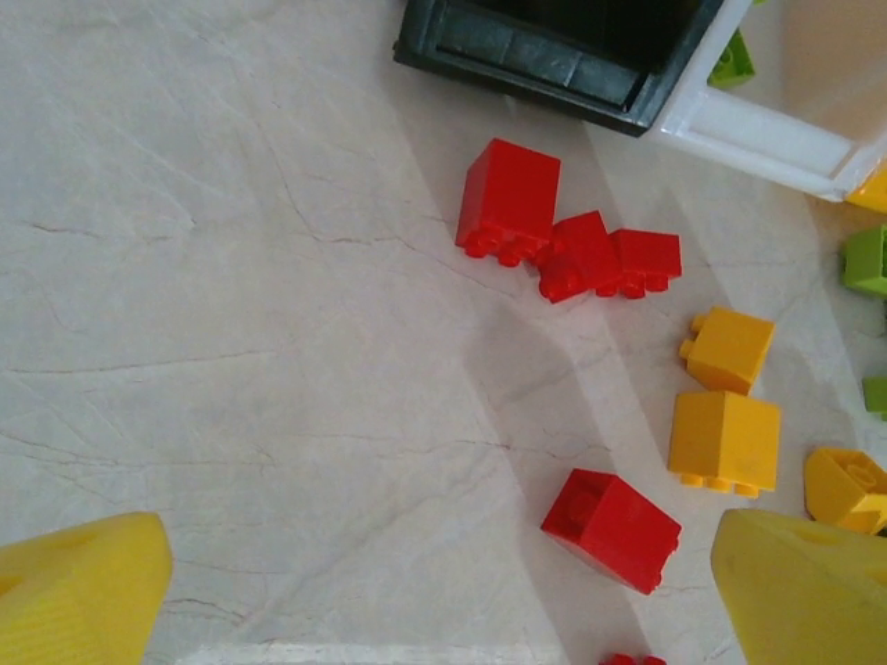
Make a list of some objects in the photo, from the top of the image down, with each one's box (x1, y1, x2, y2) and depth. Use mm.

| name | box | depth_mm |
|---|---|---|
| black plastic bin | [395, 0, 722, 136] | 231 |
| white plastic bin | [646, 0, 887, 201] | 260 |
| green toy block | [708, 30, 755, 90] | 297 |
| red toy block | [456, 139, 560, 267] | 221 |
| yellow toy block | [847, 159, 887, 213] | 277 |
| red toy block | [535, 212, 622, 303] | 227 |
| green toy block | [843, 226, 887, 298] | 295 |
| red toy block | [596, 229, 682, 298] | 236 |
| yellow toy block | [679, 308, 775, 395] | 253 |
| green toy block | [862, 377, 887, 421] | 298 |
| yellow toy block | [668, 392, 780, 497] | 234 |
| yellow toy block | [805, 447, 887, 535] | 262 |
| red toy block | [542, 468, 680, 594] | 212 |

